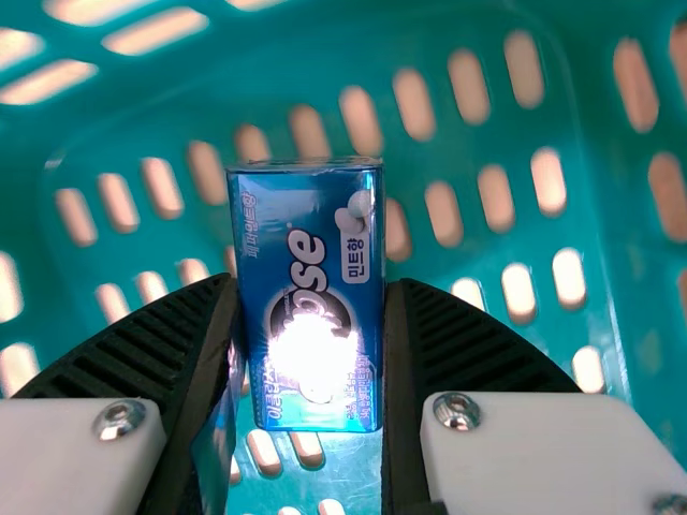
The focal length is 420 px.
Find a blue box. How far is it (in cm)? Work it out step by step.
Pixel: (308, 217)
Endpoints: (241, 300), (383, 293)
Size in pixels = √((383 - 241)² + (300 - 293)²) = 142 px
True size ≈ 3.7 cm
Distance = focal length × true size / size in pixels = 420 × 3.7 / 142 = 10.9 cm
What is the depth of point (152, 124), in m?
0.15
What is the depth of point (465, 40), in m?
0.14
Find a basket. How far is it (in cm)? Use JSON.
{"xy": [526, 120], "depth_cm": 14.3}
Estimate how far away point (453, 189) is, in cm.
14.9
